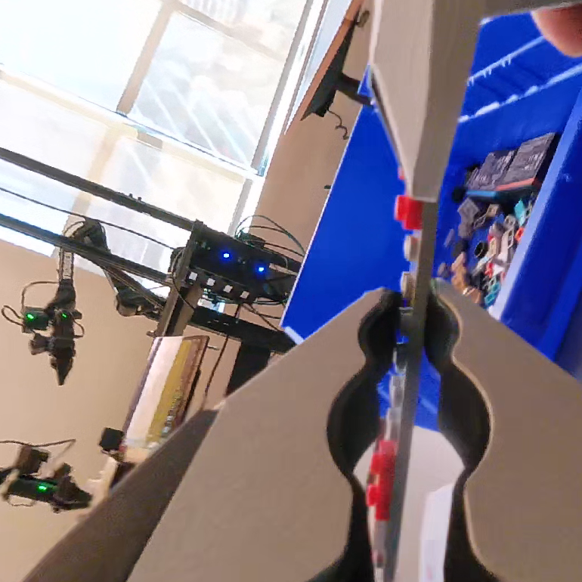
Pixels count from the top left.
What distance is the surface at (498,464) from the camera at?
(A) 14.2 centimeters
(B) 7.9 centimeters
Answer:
B
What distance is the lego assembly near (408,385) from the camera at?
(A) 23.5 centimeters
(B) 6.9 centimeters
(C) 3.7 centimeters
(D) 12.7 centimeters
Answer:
D
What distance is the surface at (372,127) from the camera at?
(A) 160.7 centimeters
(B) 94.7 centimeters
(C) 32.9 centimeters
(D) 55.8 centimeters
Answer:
D
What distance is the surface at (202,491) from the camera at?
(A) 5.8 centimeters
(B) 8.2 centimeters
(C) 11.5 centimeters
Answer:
B
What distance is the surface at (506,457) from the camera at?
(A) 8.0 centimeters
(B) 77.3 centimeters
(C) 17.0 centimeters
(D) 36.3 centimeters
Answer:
A
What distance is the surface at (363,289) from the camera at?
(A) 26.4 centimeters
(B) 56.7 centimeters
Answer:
B
